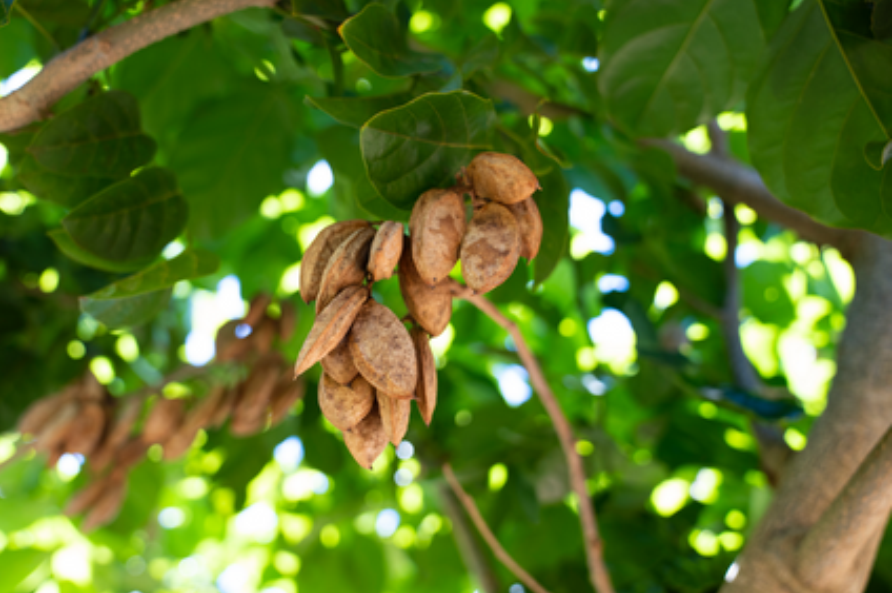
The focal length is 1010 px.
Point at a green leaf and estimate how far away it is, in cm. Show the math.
Location: (160, 276)
Endpoints: (87, 297), (217, 257)
Apparent size = sqrt((217 - 87)^2 + (297 - 257)^2) = 136 px
Physical size ≈ 7.1 cm
Depth = focal length * physical size / apparent size = 1010 * 7.1 / 136 = 52.7 cm
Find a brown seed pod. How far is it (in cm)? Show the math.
Location: (423, 297)
Endpoints: (404, 247), (442, 331)
Apparent size = sqrt((442 - 404)^2 + (331 - 247)^2) = 92 px
Physical size ≈ 3.8 cm
Depth = focal length * physical size / apparent size = 1010 * 3.8 / 92 = 41.7 cm
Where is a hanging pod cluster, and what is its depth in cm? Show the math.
Location: (421, 270)
Endpoints: (325, 417), (510, 156)
Apparent size = sqrt((510 - 325)^2 + (417 - 156)^2) = 320 px
Physical size ≈ 13.0 cm
Depth = focal length * physical size / apparent size = 1010 * 13.0 / 320 = 41.0 cm
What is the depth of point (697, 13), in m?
0.631
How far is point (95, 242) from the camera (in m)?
0.548
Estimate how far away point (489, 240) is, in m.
0.410
